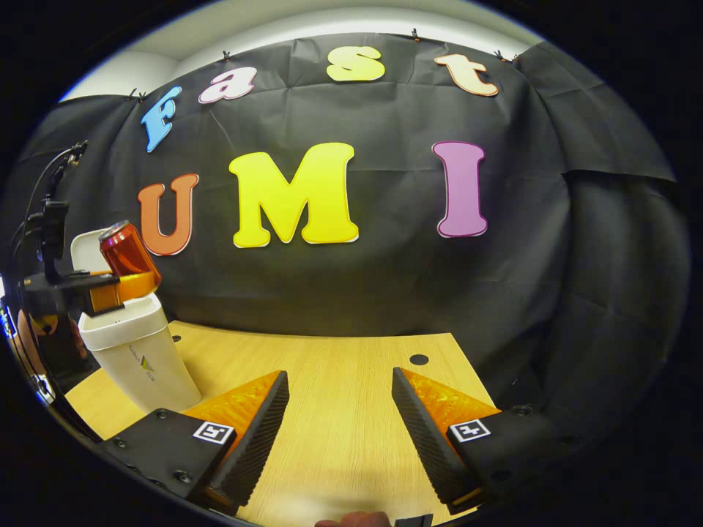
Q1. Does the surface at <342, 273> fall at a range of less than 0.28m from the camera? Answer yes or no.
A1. no

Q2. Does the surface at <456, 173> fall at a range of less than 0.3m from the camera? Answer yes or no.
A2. no

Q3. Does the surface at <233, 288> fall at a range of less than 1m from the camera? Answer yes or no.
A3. yes

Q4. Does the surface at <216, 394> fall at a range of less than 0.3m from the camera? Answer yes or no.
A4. no

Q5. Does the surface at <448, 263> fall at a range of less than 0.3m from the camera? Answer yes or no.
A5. no

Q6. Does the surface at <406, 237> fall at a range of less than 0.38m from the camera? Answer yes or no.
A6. no

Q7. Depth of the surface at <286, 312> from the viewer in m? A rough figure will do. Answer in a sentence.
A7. It's about 0.67m away.

